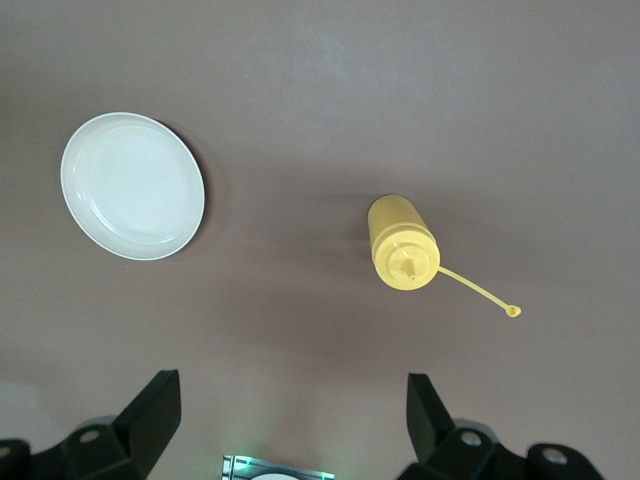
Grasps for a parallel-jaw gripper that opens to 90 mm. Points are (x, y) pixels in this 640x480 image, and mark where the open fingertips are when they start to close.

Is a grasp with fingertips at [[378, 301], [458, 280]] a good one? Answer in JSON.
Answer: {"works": false, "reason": "slips"}

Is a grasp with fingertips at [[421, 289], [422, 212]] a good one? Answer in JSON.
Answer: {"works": true}

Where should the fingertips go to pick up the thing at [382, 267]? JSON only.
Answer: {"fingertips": [[364, 265], [445, 238]]}

